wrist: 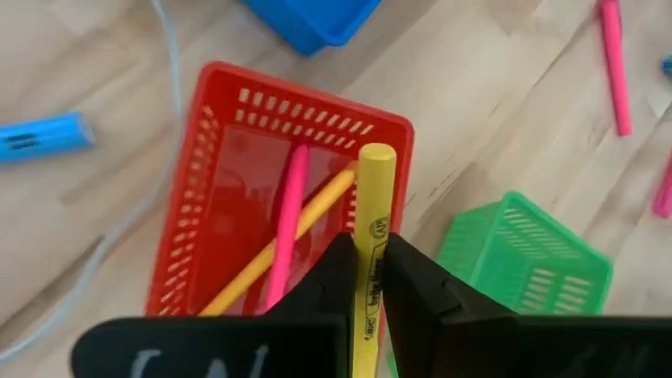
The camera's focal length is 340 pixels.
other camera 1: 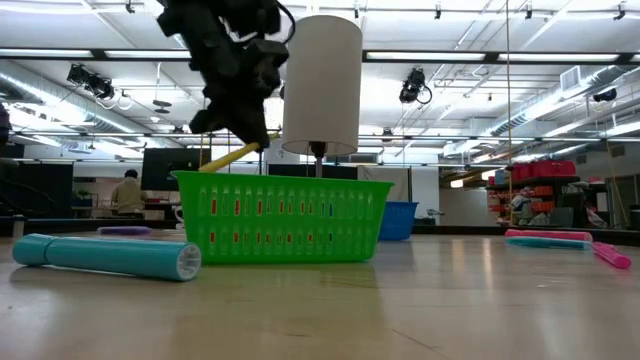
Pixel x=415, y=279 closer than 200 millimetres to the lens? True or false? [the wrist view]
true

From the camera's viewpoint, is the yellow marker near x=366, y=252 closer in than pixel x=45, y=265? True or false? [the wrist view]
true

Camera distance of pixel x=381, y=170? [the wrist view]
The depth is 82 millimetres.

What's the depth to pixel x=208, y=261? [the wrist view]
Close to 202 millimetres.

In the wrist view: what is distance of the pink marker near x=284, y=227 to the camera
Estimated at 190 millimetres.

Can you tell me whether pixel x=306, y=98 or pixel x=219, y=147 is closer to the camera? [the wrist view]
Pixel x=306, y=98, I think.

